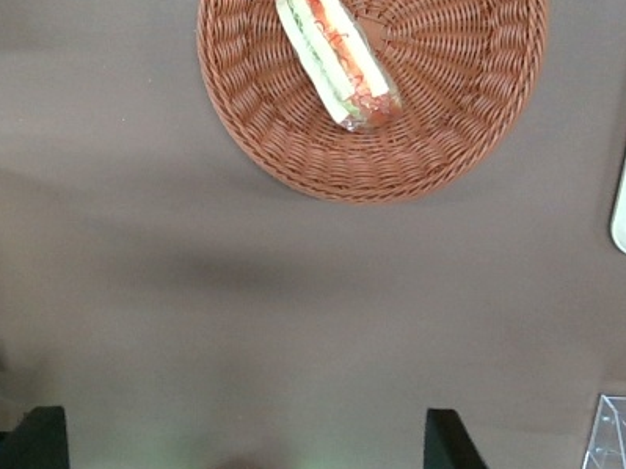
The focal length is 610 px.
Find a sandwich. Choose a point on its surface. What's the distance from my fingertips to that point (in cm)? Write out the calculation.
Where the fingertips would meet: pixel (250, 418), depth: about 16.3 cm
Sandwich: pixel (334, 47), depth: about 47.9 cm
Forward = object depth - fingertip depth = 47.9 - 16.3 = 31.6 cm
Right of the fingertips: about 4.3 cm
Down from the fingertips: about -19.0 cm
Distance = sqrt(forward^2 + right^2 + down^2) = sqrt(31.6^2 + 4.3^2 + (-19.0)^2) = 37.1 cm
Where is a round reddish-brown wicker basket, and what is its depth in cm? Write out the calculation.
Location: (449, 27)
Edge pixels: (196, 21), (546, 21)
Apparent size = 546 - 196 = 350 px
Real size: about 29.1 cm
Distance from the camera = focal length * real size / apparent size = 610 * 29.1 / 350 = 50.7 cm
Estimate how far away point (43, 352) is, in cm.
69.0
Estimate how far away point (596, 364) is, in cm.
66.1
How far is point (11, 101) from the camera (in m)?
0.601
